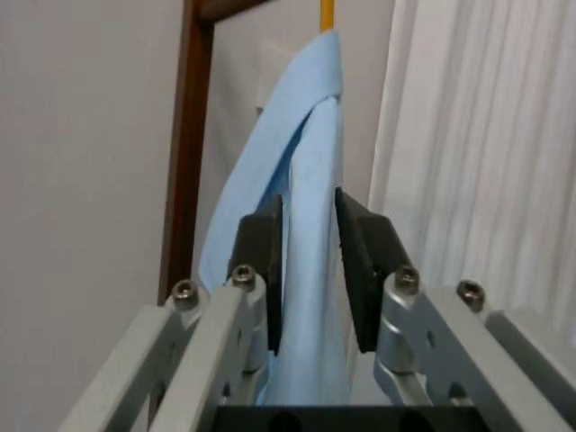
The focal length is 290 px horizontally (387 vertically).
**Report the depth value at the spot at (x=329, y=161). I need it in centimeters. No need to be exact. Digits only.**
13

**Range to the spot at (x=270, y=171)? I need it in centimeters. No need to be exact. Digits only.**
15

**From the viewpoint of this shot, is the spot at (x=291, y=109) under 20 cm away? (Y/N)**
Y

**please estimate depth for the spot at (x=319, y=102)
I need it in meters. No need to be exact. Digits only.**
0.13

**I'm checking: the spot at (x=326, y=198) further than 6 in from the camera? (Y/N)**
N

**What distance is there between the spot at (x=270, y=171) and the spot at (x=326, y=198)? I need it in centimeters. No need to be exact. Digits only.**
3

